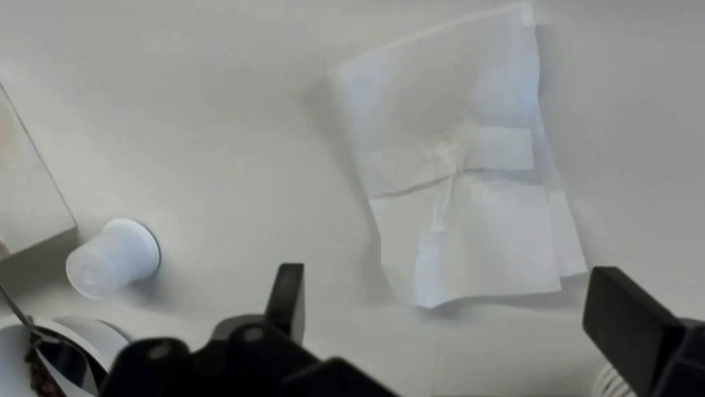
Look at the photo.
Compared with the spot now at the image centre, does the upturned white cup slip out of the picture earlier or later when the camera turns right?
Earlier

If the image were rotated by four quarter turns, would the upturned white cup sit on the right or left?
Left

